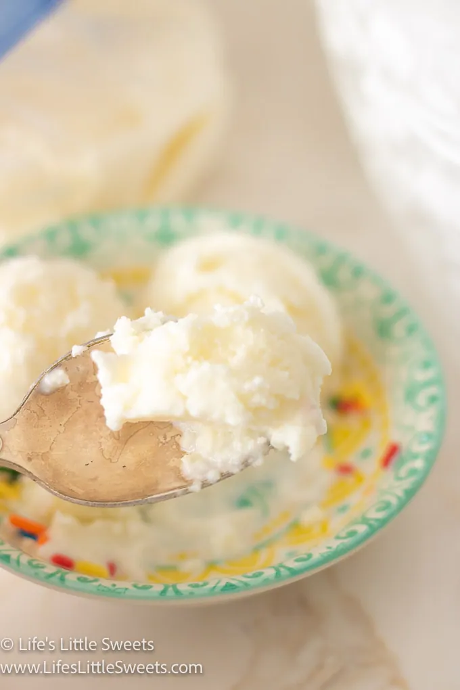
Point [371, 471] and the scoop of vanilla ice cream located at [218, 383]: distance?
~5.3 centimetres

how about the scoop of vanilla ice cream located at [218, 383], is it farther than 10 centimetres from the camera
(yes/no)
yes

Out of point [132, 571] and point [178, 265], which one is the farther away?
point [178, 265]

What's the z-distance of point [371, 471] from the camera?
~23.1 centimetres

